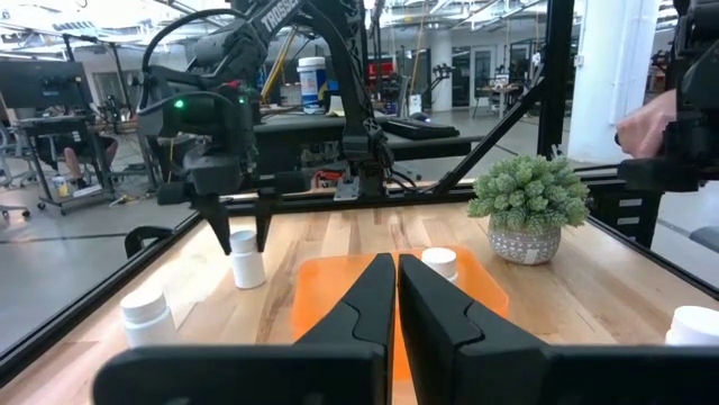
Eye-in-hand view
### Which has the lower depth value, the surface at <608, 100> or the surface at <334, 44>?
Looks like the surface at <334, 44>.

### How far away does the surface at <63, 138> sit from the point where this was shot?
About 3.24 m from the camera.

### The surface at <369, 365> and the surface at <399, 369>: which one is nearer to the camera?
The surface at <369, 365> is closer to the camera.

### From where this photo was taken, how far away is the surface at <339, 72>?
Roughly 0.58 m.

### Check whether the distance from the camera to the surface at <45, 72> is below 1.4 m. (Y/N)
N

